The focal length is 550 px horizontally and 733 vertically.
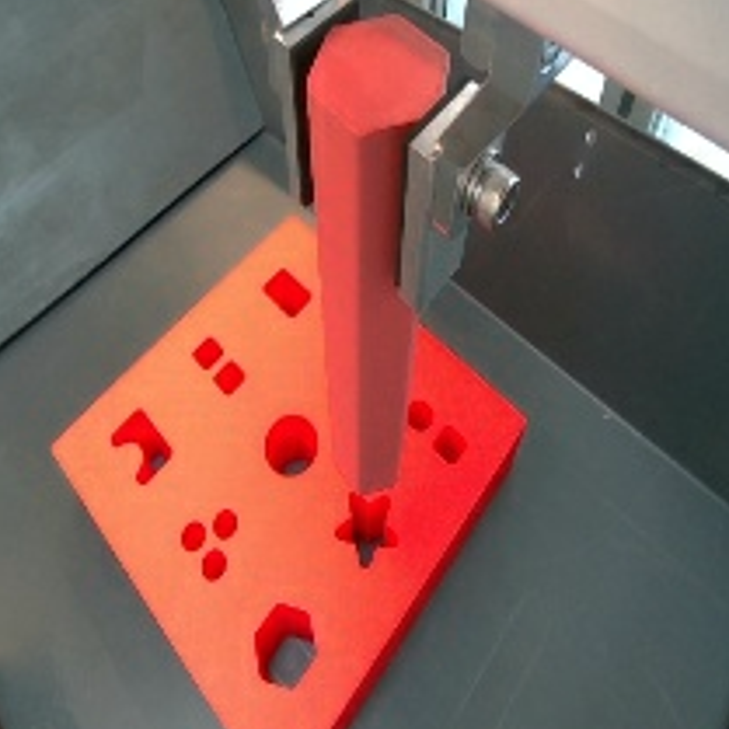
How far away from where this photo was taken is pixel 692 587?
0.371 meters

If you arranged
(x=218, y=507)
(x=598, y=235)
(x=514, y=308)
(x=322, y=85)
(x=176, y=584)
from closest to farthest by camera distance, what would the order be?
(x=322, y=85) → (x=176, y=584) → (x=218, y=507) → (x=598, y=235) → (x=514, y=308)

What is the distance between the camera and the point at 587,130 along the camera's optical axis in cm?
35.1

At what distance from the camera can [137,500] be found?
34.2 centimetres

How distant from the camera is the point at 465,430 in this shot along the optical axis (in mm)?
365

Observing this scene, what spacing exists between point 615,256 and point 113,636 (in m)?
0.385

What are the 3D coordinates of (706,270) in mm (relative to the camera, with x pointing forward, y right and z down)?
(336, 208, -43)

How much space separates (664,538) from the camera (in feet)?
1.264

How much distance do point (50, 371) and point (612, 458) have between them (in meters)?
0.449

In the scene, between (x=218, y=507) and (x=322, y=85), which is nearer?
(x=322, y=85)

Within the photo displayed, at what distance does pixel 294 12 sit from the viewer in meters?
0.123

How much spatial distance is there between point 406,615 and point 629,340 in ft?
0.711

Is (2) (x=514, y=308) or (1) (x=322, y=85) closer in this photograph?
(1) (x=322, y=85)

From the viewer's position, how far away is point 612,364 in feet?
1.352

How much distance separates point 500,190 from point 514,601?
305 mm

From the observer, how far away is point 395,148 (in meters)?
0.116

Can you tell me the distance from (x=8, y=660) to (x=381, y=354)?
1.080 feet

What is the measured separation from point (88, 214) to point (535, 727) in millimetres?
470

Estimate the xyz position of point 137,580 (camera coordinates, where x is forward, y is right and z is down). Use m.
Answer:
(0.320, -0.135, 0.096)

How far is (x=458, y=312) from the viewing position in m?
0.473

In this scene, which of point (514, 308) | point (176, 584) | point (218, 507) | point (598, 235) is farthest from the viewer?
point (514, 308)

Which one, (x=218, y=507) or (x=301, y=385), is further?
(x=301, y=385)

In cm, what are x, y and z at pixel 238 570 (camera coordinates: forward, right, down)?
(32.4, -7.5, 9.2)
